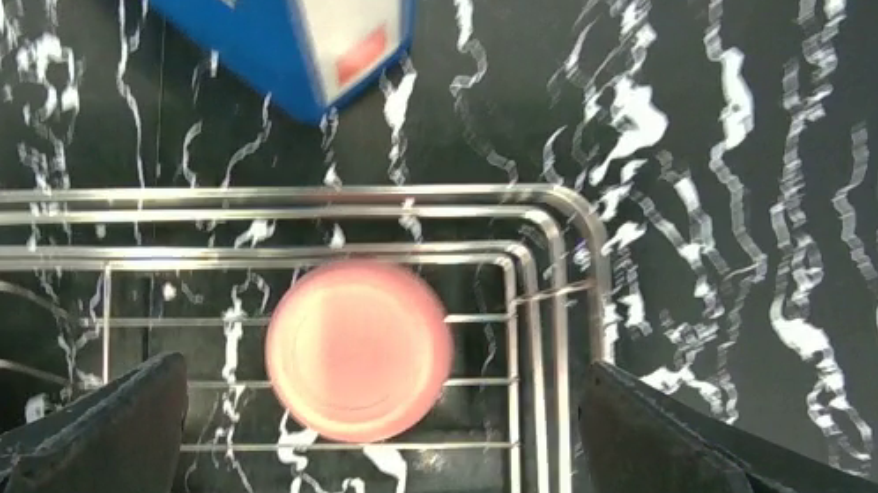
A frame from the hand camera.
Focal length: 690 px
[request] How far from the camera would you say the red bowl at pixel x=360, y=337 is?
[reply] approx. 21.6 cm
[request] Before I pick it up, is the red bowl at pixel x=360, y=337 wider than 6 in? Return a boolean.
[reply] false
